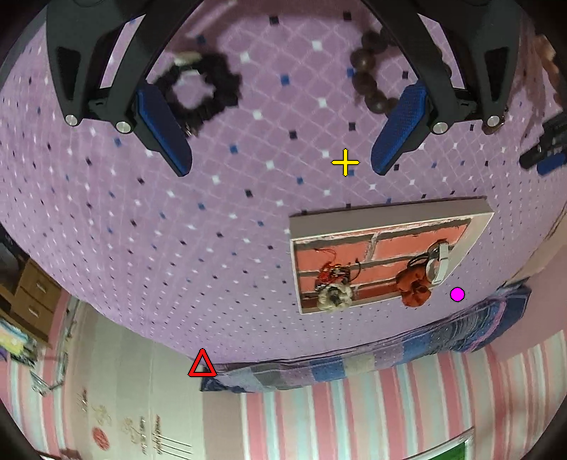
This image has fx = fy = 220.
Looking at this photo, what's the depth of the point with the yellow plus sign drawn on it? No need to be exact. The point with the yellow plus sign drawn on it sits about 20 cm away.
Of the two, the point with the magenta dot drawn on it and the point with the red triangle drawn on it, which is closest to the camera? The point with the magenta dot drawn on it is in front.
